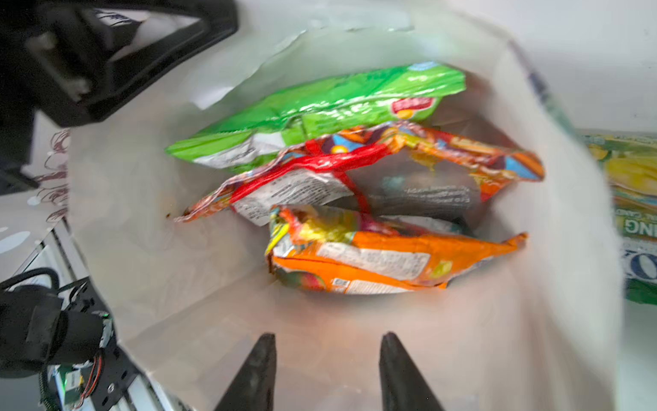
<question>Compute the norm of the vector from the red packet located at <317, 160> to the bright green packet located at <317, 106>. I need it in cm. Return JSON.</question>
<answer>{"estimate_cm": 3.0}</answer>
<question>Can you measure point <404, 235> to the paper bag located at <130, 204>? I need it in cm. Return JSON.</question>
<answer>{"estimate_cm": 15.9}</answer>
<question>What distance is the paper bag located at <130, 204> from the camera at? I need it in cm. Return JSON.</question>
<answer>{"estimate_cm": 16.5}</answer>
<question>How far back from the lens is the bright green packet located at <317, 106>? I need it in cm. Return JSON.</question>
<answer>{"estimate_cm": 14.8}</answer>
<question>Say which is nearer to the lens: point <198, 206> or point <252, 66>. Return JSON.</question>
<answer>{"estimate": "point <252, 66>"}</answer>
<question>Estimate the true distance between point <398, 257> and point <252, 66>. I need it in cm. Return JSON.</question>
<answer>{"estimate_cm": 12.6}</answer>
<question>Taking depth into account, what's the distance between point <228, 100> and point <198, 206>? I need it in cm. Return JSON.</question>
<answer>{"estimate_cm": 6.6}</answer>
